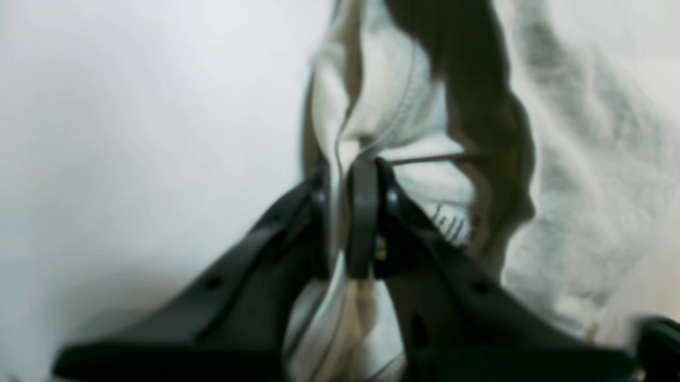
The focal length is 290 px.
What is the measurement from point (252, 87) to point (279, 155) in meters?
0.02

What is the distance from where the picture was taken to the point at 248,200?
104 millimetres

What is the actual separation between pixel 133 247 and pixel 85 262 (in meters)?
0.01

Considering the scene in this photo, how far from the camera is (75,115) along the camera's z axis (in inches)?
3.18

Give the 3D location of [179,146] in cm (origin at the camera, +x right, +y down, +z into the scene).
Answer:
(-5.3, -1.5, 9.2)

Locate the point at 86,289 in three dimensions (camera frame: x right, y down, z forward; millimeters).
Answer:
(-80, 30, 88)

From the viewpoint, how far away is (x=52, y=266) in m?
0.08

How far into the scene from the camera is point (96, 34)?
8.0cm

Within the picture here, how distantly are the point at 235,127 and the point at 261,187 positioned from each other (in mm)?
23

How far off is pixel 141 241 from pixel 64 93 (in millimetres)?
47

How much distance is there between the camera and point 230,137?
3.84 inches

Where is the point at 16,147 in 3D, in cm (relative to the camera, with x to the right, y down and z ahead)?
(-9.0, -1.3, 7.7)

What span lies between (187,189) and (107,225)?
0.03 meters

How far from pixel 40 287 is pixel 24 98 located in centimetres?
5.4

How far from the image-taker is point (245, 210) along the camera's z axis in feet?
0.34

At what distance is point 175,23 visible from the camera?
86 mm

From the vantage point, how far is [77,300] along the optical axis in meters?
0.09

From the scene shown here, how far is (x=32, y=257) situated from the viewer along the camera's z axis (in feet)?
0.27
